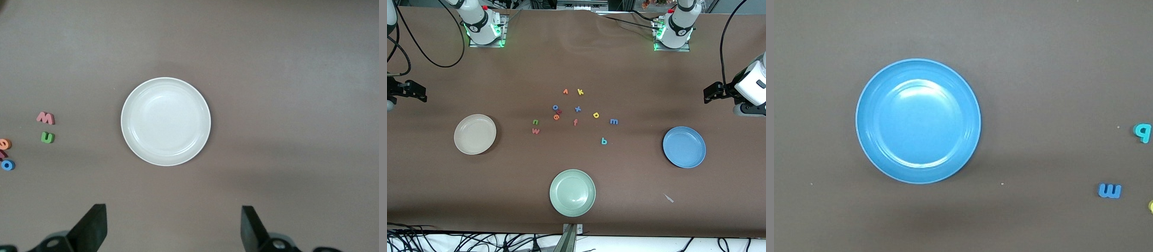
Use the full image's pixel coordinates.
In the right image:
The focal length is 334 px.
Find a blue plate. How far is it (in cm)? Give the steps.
Pixel: (917, 120)
Edges: (918, 58), (918, 183)
Size in pixels = 183 - 58 = 125 px
Real size ~ 19.8 cm
Distance = focal length * real size / size in pixels = 334 * 19.8 / 125 = 52.9 cm
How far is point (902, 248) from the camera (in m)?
0.586
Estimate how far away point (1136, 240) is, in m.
0.584
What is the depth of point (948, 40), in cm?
52.4
